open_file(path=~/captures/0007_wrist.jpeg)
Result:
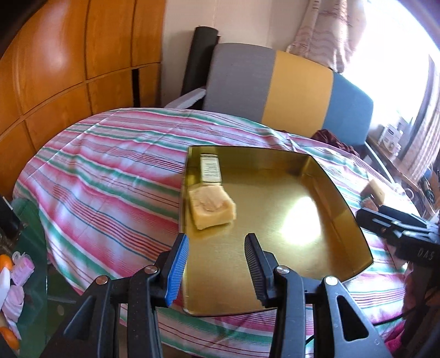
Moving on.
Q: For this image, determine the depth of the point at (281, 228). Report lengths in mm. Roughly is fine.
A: 260
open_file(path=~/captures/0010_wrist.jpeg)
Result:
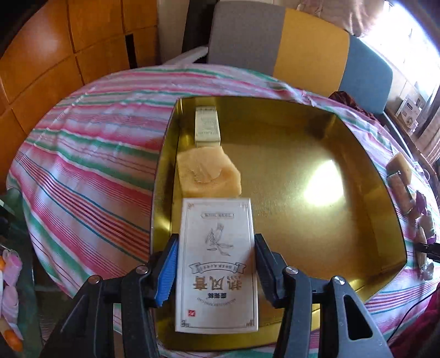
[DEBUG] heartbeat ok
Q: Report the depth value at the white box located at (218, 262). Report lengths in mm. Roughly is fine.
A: 96
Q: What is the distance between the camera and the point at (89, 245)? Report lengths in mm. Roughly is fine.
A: 148
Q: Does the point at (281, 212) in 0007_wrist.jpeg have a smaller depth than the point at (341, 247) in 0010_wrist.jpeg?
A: No
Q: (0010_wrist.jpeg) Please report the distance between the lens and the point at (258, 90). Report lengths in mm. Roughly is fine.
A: 337
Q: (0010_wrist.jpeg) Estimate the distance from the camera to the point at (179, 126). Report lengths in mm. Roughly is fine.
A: 214
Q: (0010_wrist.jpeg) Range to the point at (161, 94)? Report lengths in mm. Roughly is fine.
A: 317
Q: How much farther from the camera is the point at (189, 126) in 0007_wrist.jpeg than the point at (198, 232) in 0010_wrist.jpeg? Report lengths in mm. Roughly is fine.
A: 366
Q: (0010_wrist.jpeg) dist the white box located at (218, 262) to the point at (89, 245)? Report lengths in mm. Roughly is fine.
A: 158
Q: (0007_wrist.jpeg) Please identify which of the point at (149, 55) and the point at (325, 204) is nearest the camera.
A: point at (325, 204)
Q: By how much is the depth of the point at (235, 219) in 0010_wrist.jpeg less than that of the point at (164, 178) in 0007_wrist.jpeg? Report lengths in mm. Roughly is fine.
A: 207
